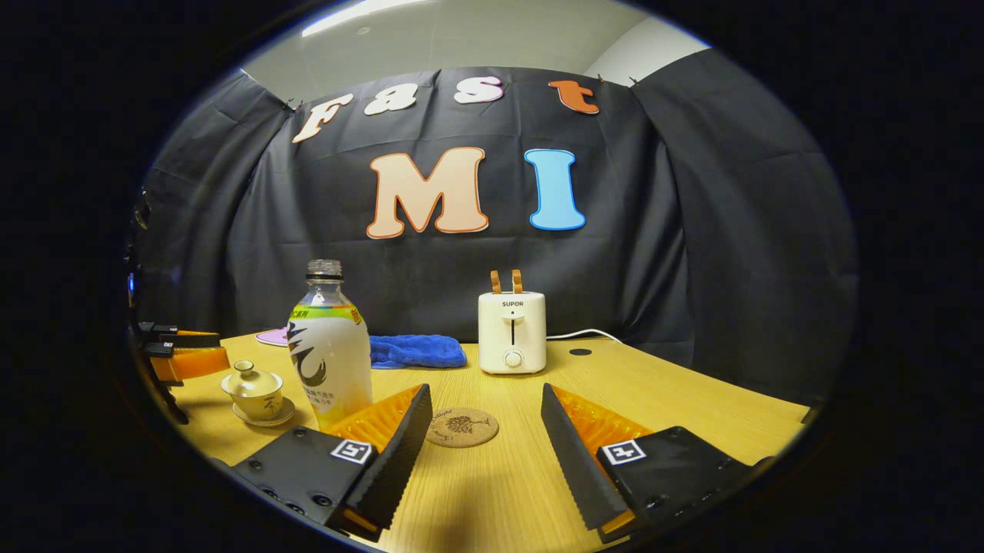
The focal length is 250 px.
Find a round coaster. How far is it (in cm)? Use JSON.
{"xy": [463, 427], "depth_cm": 25.3}
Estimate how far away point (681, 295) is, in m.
0.74
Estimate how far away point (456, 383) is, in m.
0.41
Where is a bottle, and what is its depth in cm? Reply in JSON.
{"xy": [326, 325], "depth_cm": 12.7}
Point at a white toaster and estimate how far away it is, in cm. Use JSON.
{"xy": [510, 312], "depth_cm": 47.9}
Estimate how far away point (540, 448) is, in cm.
20.8
